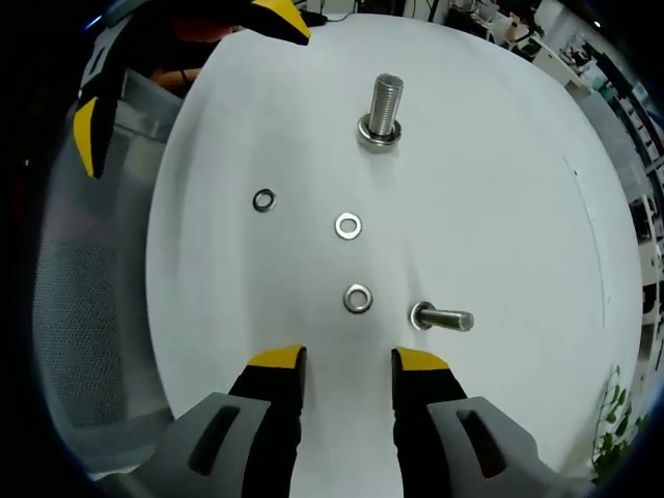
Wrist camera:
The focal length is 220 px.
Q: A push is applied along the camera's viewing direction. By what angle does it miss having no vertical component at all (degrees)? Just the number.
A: 76
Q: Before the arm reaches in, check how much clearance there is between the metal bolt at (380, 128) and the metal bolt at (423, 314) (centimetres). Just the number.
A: 12
